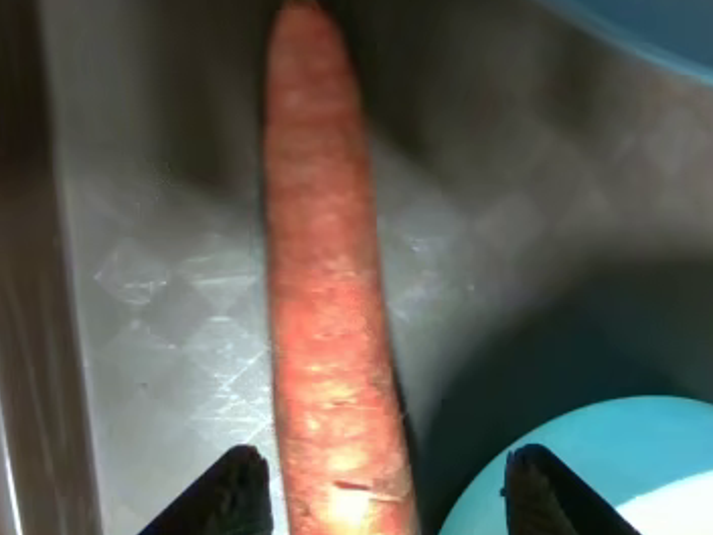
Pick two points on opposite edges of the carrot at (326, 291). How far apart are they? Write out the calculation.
Actual size ≈ 2.0 cm
Edges: (270, 299), (379, 285)
Size in pixels = √((379 − 270)² + (299 − 285)²) = 110 px
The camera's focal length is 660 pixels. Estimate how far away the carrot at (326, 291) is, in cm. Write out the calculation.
Distance from the camera = focal length × actual size ÷ size in pixels = 660 × 2.0 ÷ 110 = 12.0 cm
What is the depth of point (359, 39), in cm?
12.8
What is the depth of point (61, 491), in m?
0.14
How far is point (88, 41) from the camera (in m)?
0.12
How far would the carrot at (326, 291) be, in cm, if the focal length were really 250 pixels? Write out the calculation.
Distance from the camera = focal length × actual size ÷ size in pixels = 250 × 2.0 ÷ 110 = 4.5 cm
